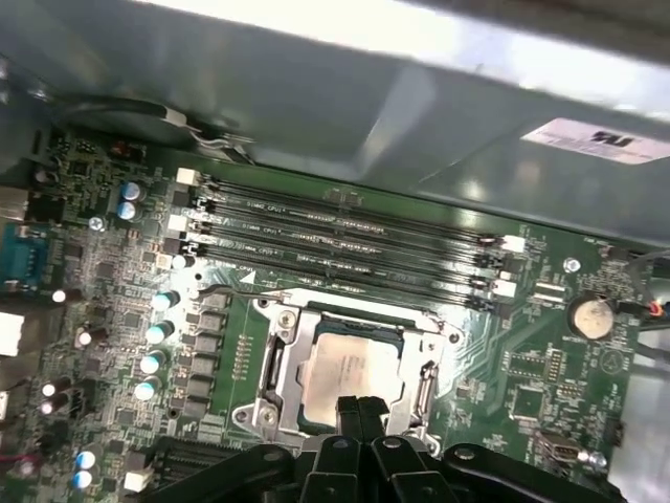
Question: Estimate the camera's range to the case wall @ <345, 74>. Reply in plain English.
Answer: Depth: 8.8 centimeters.

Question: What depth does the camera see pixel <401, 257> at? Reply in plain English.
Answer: It's 19.9 centimeters away.

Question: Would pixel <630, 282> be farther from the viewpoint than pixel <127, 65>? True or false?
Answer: True.

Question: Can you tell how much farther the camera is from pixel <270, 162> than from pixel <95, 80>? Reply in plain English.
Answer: 7.1 centimeters, approximately.

